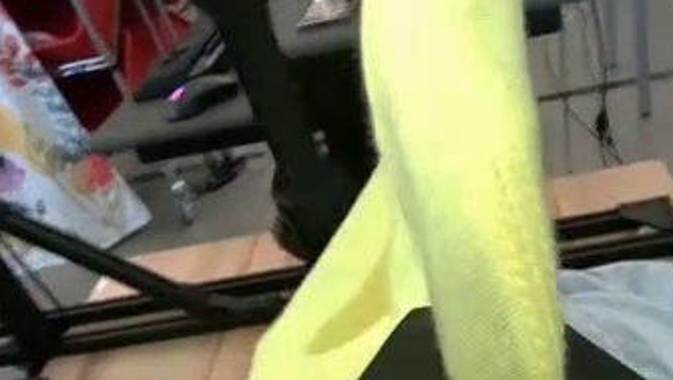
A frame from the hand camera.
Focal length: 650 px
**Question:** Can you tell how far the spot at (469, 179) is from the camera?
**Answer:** 8.2 centimeters

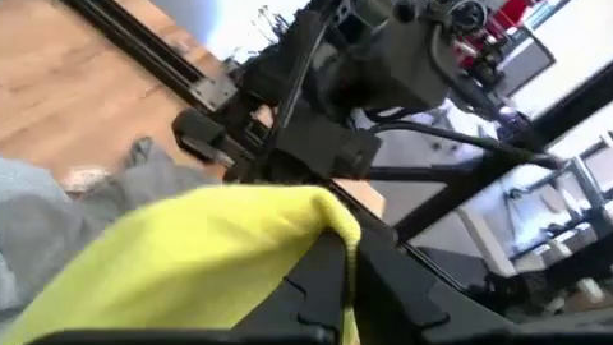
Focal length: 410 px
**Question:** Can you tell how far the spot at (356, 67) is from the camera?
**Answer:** 30.2 centimeters

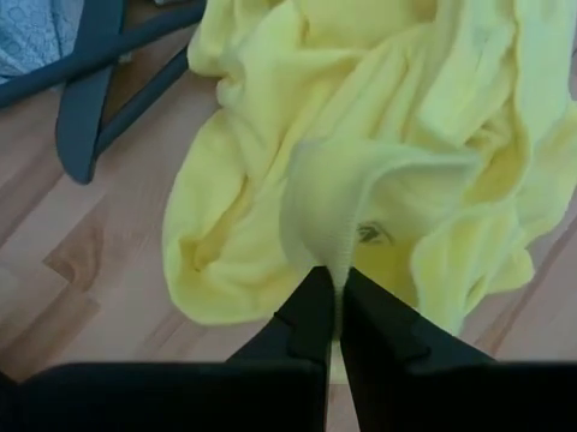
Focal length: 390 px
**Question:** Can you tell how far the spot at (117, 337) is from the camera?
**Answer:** 24.6 centimeters

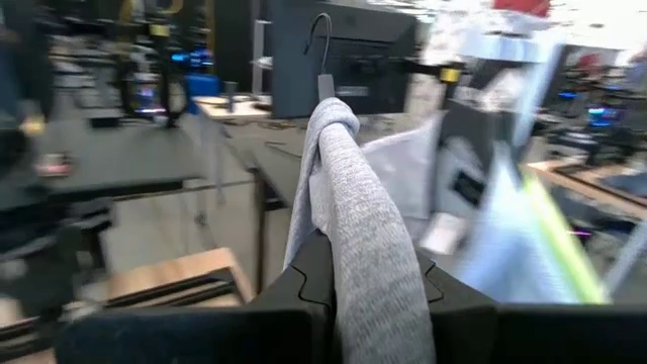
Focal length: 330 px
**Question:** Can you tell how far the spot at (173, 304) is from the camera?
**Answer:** 77.7 centimeters

